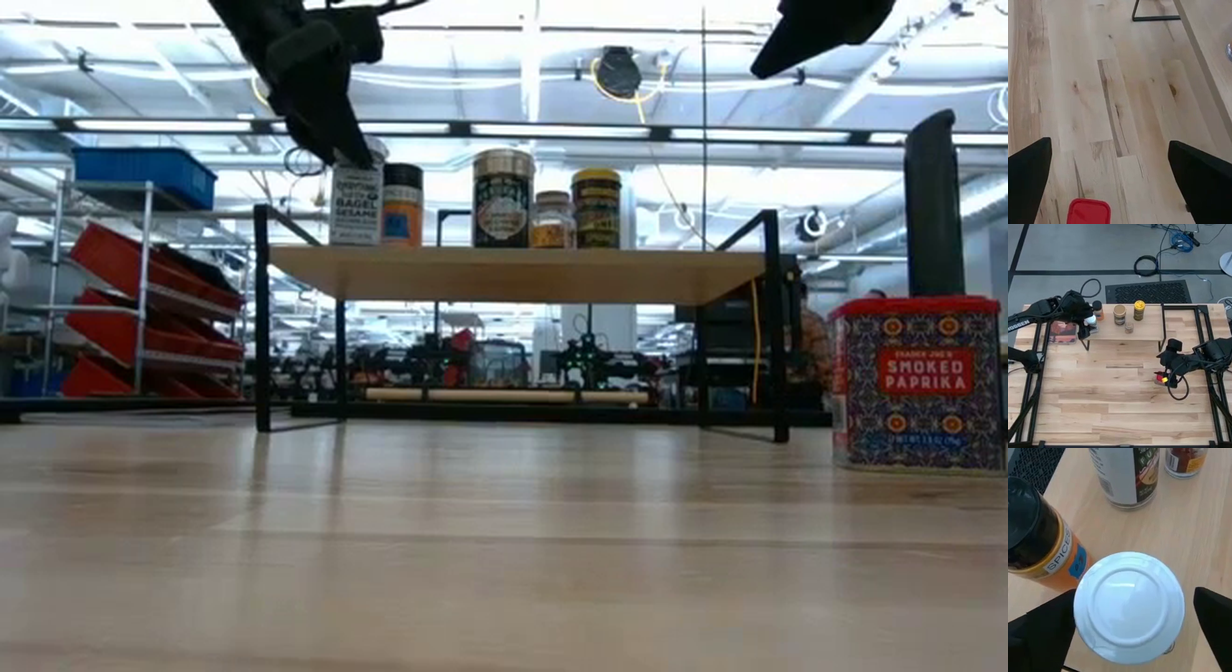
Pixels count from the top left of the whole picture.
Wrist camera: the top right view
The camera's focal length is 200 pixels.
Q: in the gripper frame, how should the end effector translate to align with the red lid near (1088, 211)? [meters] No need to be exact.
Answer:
left by 0.01, down by 0.13
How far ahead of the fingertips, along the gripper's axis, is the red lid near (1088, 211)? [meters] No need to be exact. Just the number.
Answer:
0.08
